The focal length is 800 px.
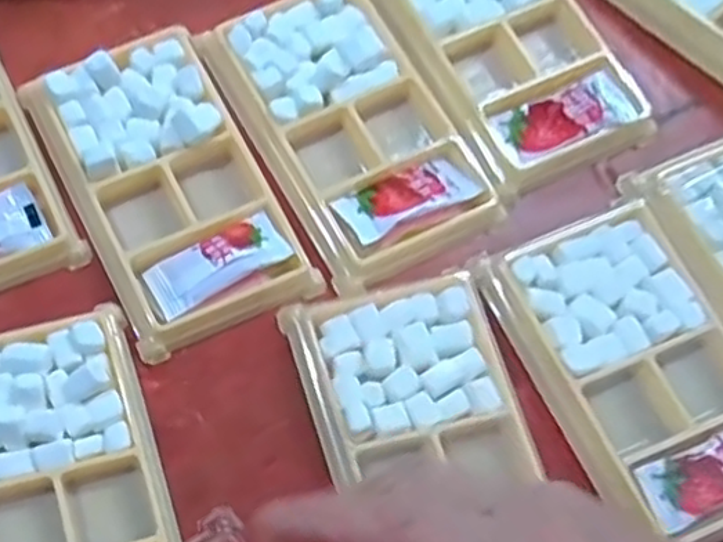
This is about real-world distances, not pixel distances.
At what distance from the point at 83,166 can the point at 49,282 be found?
0.049 metres

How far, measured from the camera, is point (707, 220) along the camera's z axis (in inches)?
15.05

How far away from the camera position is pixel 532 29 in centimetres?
42.7

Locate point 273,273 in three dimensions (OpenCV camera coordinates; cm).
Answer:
(-3.8, 0.2, 33.2)

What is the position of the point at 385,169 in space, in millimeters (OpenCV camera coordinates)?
(5, -40, 364)

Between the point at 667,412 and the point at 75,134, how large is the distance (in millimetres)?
262

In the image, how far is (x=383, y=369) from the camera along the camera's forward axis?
1.061 ft

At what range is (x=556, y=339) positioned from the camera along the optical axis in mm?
343

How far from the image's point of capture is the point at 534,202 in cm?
38.5

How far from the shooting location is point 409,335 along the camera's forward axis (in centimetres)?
33.1

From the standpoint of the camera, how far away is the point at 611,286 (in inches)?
14.16

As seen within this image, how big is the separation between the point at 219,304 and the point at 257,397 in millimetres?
40

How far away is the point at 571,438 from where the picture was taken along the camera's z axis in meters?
0.336

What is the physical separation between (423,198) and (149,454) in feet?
0.507

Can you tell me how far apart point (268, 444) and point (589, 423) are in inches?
4.81

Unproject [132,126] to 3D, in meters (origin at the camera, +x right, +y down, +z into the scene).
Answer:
(-0.098, -0.060, 0.341)

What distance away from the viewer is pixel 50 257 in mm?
314
